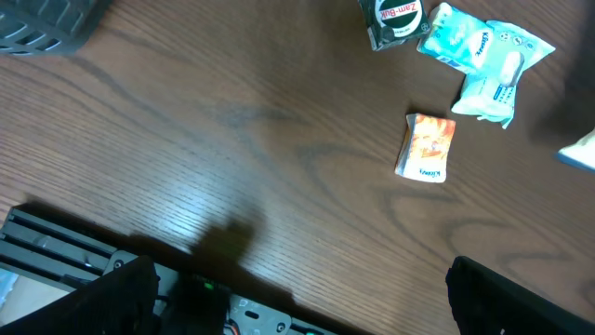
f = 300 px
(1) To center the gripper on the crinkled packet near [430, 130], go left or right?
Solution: Right
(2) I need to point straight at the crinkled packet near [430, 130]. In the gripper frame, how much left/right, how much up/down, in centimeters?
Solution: Right by 14.7 cm; down by 3.8 cm
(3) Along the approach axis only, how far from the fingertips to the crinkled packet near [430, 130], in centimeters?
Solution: 25.0 cm
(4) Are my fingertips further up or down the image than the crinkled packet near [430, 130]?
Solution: Down
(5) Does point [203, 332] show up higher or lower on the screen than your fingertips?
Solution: Lower
